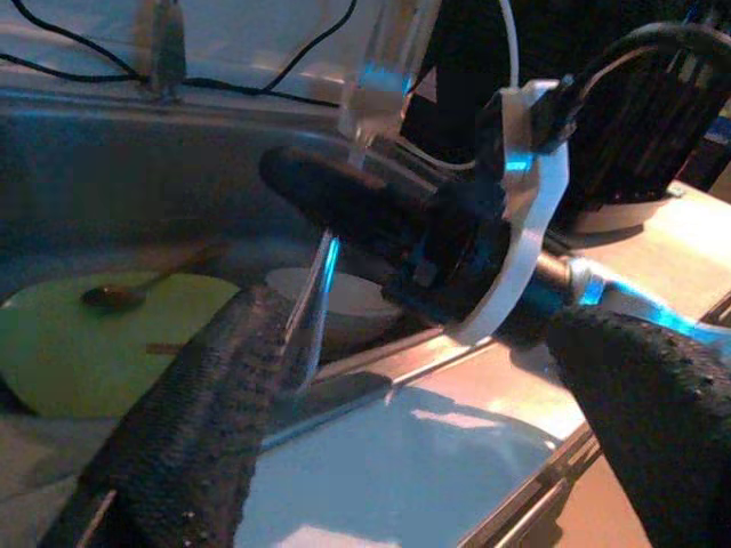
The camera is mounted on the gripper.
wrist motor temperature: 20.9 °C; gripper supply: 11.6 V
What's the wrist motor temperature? The wrist motor temperature is 20.9 °C.
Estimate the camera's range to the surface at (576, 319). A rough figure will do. 0.10 m
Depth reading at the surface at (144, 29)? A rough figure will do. 0.48 m
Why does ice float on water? Ice floats because it is less dense than liquid water.
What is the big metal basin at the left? It is a sink.
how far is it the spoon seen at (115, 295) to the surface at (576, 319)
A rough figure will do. 0.45 m
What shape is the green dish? Round
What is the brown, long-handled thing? It is a spoon, which looks wooden.
